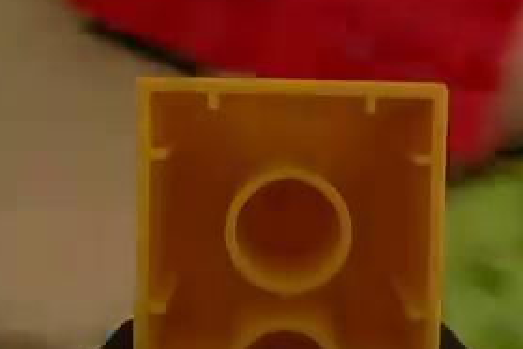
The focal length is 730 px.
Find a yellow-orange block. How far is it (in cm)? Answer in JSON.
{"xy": [286, 307], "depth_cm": 8.3}
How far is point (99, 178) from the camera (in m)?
0.16
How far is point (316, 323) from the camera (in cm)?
8.1
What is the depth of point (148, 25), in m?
0.14
